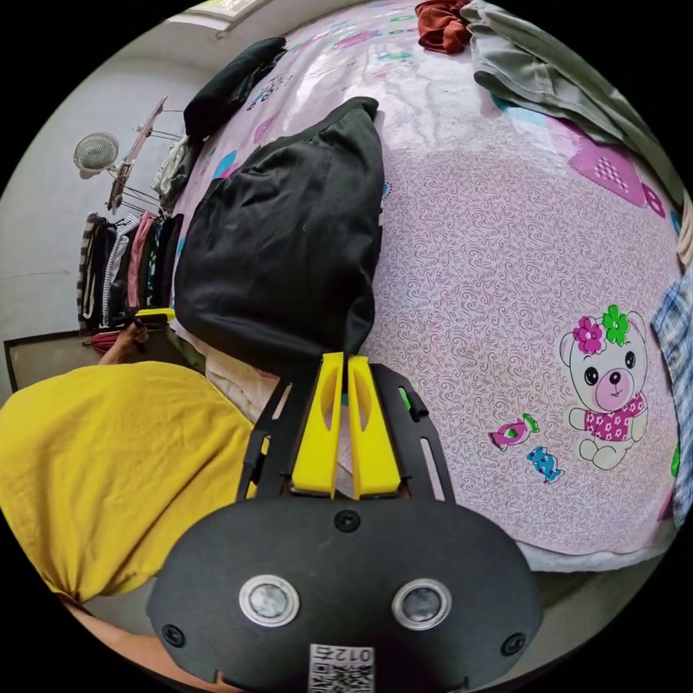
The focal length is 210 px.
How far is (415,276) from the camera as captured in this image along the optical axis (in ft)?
0.541

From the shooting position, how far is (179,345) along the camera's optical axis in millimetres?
495

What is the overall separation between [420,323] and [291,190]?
6.92 inches

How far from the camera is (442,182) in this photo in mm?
145

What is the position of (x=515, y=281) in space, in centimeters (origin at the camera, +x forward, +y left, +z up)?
(12.5, -12.5, 4.9)

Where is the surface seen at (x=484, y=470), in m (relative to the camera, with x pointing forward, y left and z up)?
(0.134, -0.113, -0.100)

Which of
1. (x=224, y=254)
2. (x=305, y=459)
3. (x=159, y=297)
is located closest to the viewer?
(x=305, y=459)

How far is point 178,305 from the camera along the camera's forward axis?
1.041 feet

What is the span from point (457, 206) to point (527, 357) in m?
0.131

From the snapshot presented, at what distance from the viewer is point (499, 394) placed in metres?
0.132

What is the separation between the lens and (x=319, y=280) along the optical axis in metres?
0.155

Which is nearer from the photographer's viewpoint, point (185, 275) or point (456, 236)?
point (456, 236)

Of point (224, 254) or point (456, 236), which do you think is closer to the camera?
point (456, 236)

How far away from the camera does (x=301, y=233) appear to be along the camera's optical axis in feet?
0.522

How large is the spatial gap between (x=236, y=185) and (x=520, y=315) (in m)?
0.354

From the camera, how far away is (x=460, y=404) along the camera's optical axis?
0.148 meters

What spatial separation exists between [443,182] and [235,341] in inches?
10.25

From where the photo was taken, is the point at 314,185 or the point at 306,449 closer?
the point at 306,449

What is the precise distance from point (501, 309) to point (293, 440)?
6.28 inches

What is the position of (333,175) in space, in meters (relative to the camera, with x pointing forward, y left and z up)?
(0.152, 0.010, 0.150)

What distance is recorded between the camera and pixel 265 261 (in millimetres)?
180

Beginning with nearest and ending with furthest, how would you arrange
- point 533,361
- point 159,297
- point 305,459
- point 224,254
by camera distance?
point 305,459 → point 533,361 → point 224,254 → point 159,297

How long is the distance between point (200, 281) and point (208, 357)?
0.536 ft
